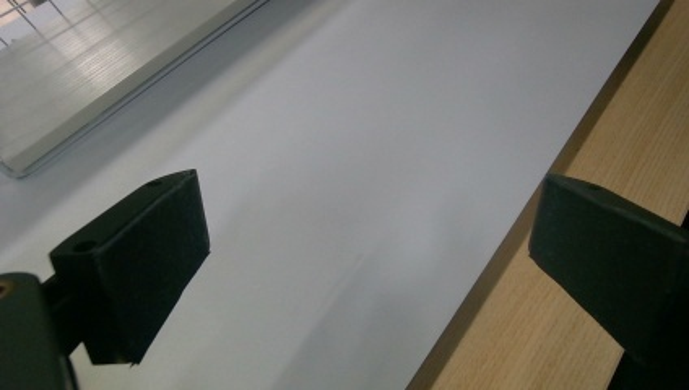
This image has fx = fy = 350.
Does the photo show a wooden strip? yep
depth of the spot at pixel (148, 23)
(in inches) 10.9 inches
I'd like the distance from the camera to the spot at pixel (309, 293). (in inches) 5.9 inches
